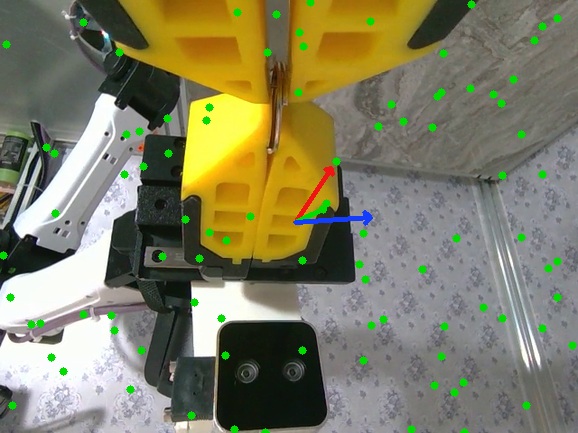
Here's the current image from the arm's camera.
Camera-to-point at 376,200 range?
It's roughly 84.7 cm from the lens.

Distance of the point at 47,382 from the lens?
Around 57.5 cm.

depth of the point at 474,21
Looks like 47.9 cm.

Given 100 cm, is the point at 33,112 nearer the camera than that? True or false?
true

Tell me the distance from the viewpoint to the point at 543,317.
72.1 cm, roughly.

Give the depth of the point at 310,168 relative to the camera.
That's 10.3 cm.

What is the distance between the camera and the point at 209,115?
10.7 cm, roughly.

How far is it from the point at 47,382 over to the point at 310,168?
Around 68.0 cm.

